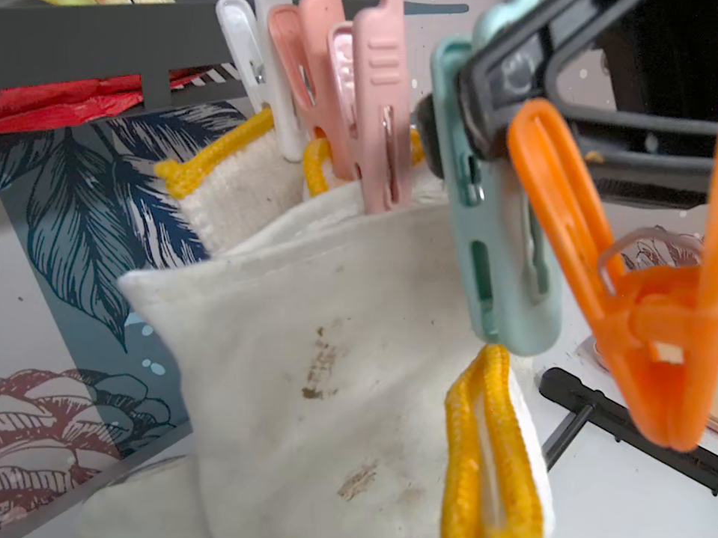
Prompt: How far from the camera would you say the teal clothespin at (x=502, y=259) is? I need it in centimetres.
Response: Approx. 9.2 centimetres.

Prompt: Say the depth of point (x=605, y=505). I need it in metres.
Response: Approx. 0.424 metres.

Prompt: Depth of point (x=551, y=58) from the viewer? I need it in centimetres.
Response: Approx. 7.7 centimetres.

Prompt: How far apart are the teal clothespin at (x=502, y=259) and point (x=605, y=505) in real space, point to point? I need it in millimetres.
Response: Approx. 442 millimetres.

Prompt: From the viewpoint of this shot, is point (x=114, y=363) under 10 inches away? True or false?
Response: False.

